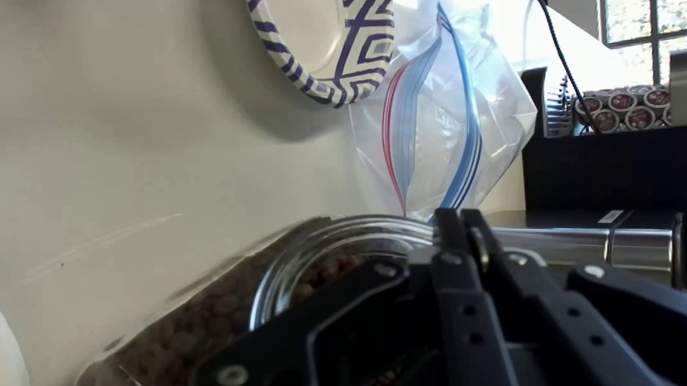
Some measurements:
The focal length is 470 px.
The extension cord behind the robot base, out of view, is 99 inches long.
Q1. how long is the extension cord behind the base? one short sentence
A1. The extension cord is 99 inches long.

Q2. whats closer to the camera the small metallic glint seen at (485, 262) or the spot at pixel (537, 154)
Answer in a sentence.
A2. The small metallic glint seen at (485, 262) is the nearer one.

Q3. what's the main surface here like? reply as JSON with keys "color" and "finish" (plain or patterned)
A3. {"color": "off-white", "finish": "plain"}

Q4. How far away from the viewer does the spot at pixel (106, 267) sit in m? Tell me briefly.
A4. 0.230 m, roughly.

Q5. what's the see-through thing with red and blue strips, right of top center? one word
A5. bag

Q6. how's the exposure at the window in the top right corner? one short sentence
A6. The window is very bright and looks partly blown out.

